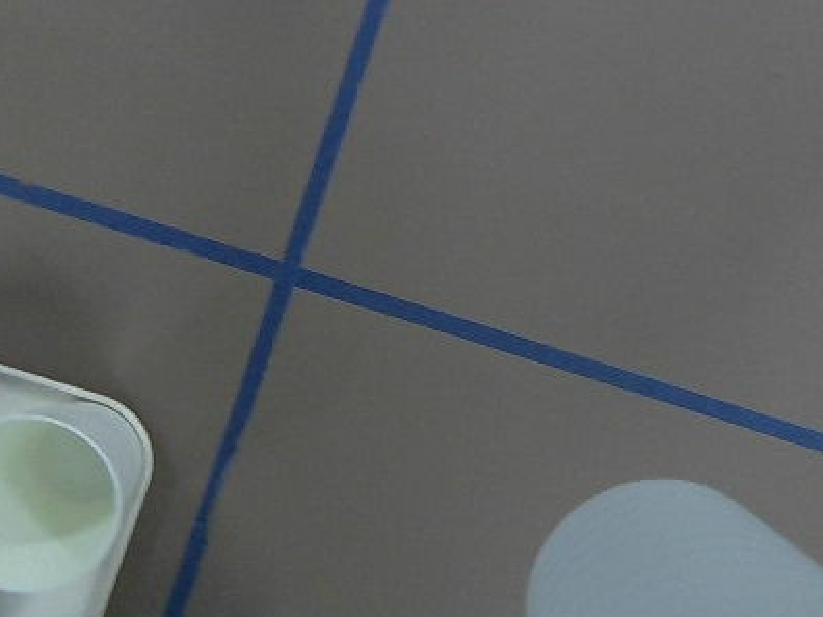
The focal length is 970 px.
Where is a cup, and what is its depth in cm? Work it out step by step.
Pixel: (1, 499)
Edges: (24, 414), (56, 586)
Span in pixels = √((56 − 24)² + (586 − 414)²) = 175 px
Physical span ≈ 8.3 cm
Depth = focal length × physical span / span in pixels = 970 × 8.3 / 175 = 46.0 cm
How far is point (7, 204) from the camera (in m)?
0.464
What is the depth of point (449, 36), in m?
0.499
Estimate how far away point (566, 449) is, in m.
0.548
